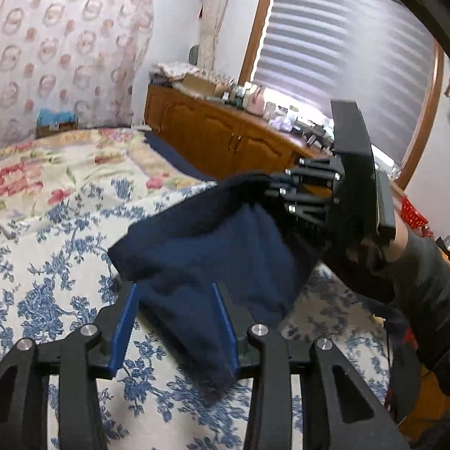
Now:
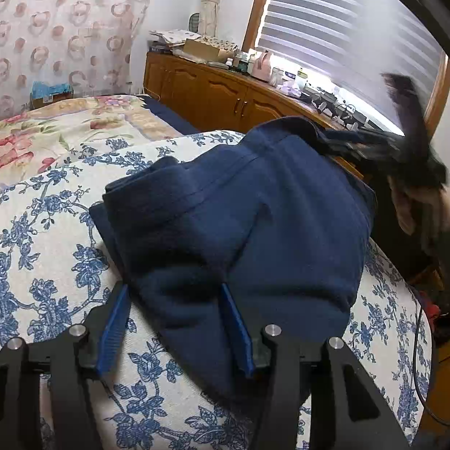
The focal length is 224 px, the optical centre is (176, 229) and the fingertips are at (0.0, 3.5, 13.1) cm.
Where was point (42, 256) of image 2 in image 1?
[77, 281]
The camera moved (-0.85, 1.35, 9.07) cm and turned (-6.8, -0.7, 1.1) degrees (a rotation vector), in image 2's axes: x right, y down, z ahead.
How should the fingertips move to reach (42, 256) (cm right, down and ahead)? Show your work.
Same point in image 1: (77, 281)
Lens distortion: too large to triangulate
Estimated depth ≈ 13.7 cm
Right of the camera ≈ -9.5 cm
Down from the camera ≈ 1.9 cm
From the fingertips = (right, down, depth) − fingertips = (-9.5, 1.9, 13.7) − (0.0, 3.5, 13.1) = (-9.5, -1.6, 0.6) cm
Would the fingertips close on that exact spot? no
